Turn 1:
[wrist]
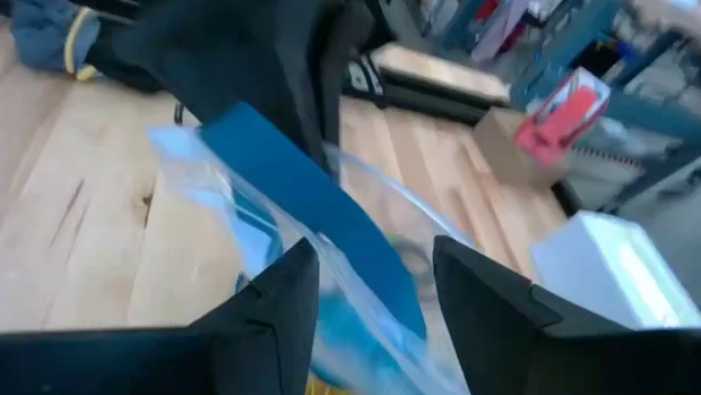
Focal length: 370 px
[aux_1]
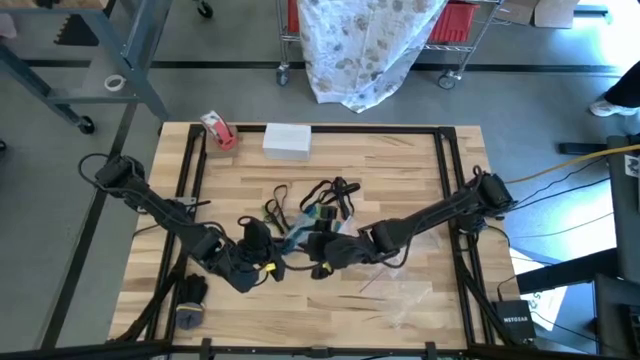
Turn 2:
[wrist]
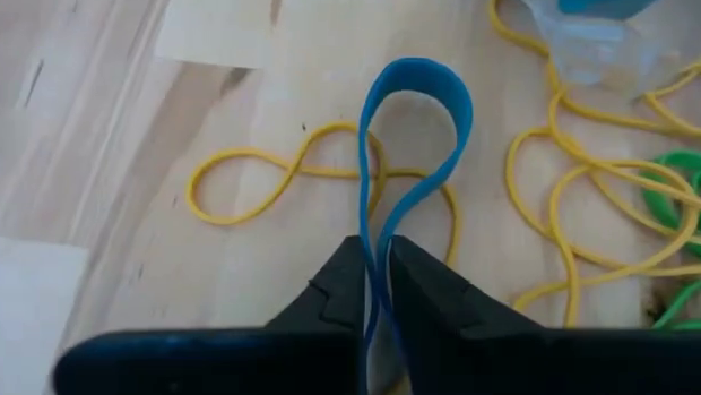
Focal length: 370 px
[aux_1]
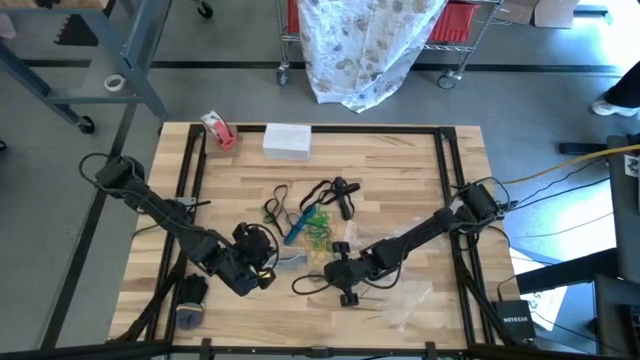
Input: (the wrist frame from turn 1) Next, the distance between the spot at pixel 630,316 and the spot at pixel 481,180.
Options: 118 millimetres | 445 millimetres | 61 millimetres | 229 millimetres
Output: 229 millimetres
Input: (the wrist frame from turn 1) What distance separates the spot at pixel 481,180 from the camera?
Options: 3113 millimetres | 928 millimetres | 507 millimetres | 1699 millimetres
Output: 507 millimetres
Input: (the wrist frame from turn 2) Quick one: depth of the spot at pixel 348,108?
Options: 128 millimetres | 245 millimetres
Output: 128 millimetres
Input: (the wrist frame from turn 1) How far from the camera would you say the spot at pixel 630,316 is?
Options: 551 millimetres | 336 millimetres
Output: 336 millimetres
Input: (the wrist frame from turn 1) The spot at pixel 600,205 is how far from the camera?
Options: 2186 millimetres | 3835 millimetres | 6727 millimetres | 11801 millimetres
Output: 2186 millimetres
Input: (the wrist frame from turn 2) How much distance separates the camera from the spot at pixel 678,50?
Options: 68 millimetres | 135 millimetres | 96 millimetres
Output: 135 millimetres
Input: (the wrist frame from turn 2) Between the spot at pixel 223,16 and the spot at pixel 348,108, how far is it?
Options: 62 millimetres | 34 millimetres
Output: 62 millimetres
